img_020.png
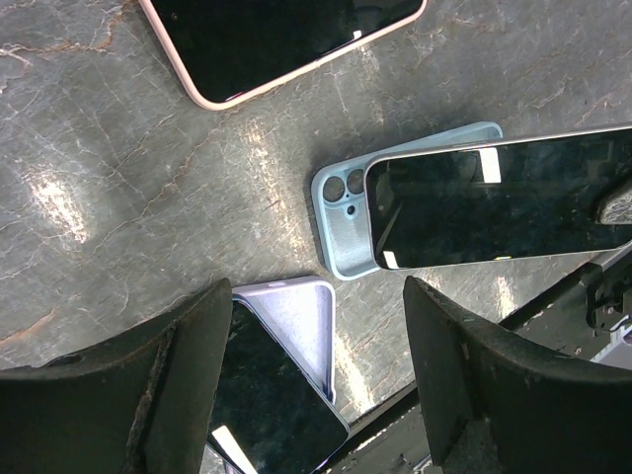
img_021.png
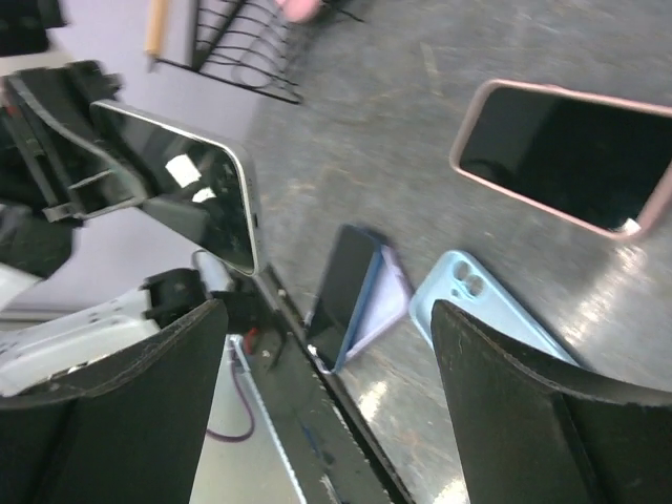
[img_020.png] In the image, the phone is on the right.
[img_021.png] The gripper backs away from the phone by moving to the left.
